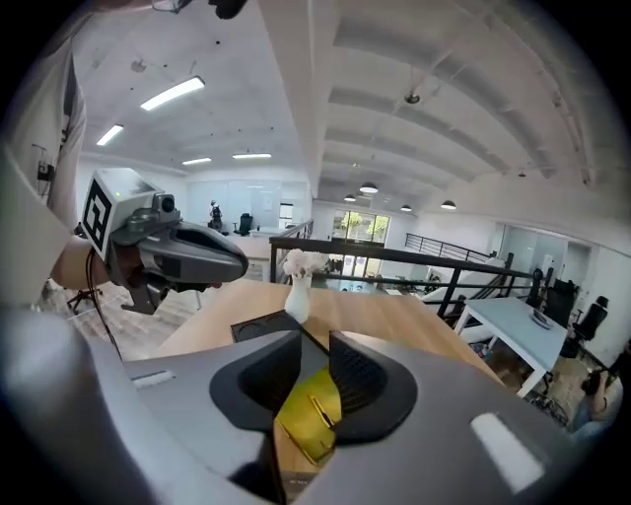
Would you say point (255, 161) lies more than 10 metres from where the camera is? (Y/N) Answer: N
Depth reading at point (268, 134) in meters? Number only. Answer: 3.70
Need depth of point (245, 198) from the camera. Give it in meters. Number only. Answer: 5.07
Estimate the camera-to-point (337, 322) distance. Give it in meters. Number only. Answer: 0.61
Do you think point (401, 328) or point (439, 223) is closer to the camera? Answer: point (401, 328)
